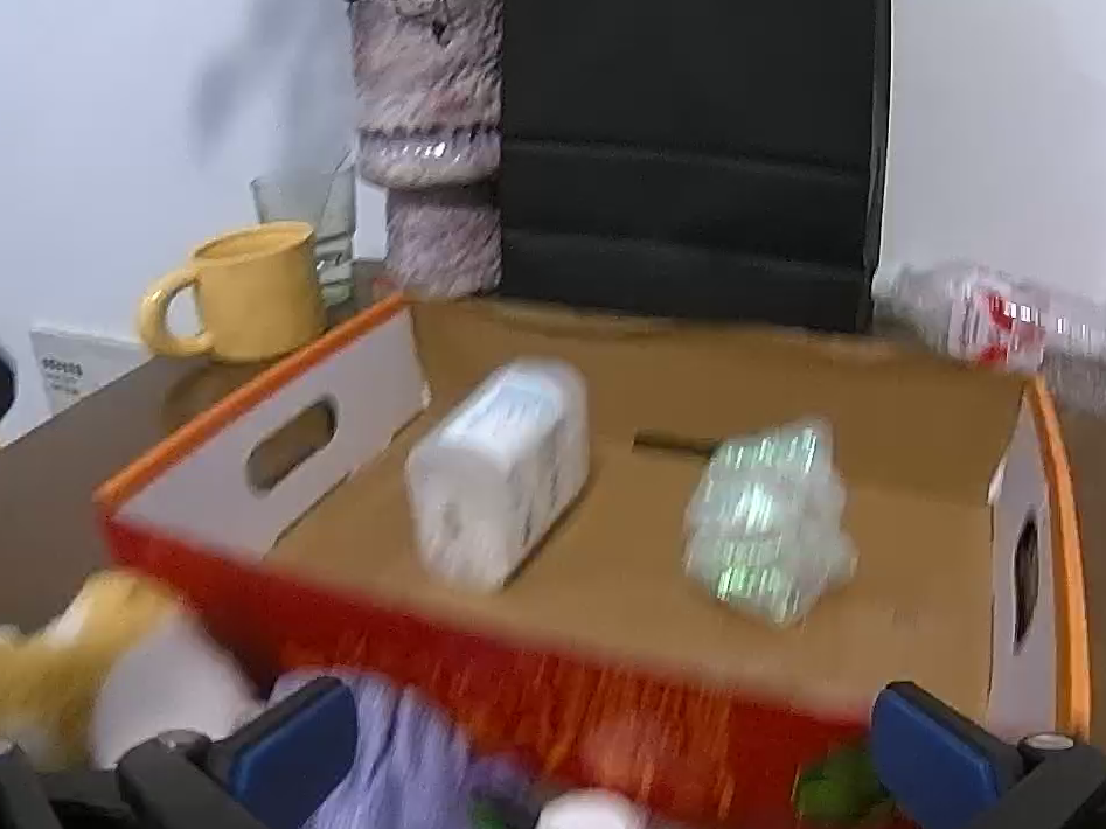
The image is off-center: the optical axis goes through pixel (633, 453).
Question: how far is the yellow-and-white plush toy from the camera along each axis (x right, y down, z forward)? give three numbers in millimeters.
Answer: (-170, 61, 232)

